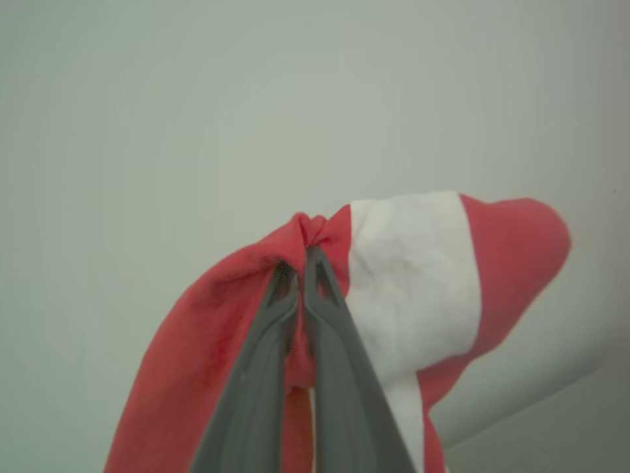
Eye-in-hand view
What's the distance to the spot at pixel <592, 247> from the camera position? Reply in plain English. It's 58.7 cm away.
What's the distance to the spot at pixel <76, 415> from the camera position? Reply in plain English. It's 33.1 cm away.
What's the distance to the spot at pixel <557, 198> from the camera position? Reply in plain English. It's 53.7 cm away.
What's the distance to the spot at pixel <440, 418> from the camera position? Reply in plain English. It's 52.6 cm away.
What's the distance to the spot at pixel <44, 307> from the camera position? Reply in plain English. It's 30.9 cm away.
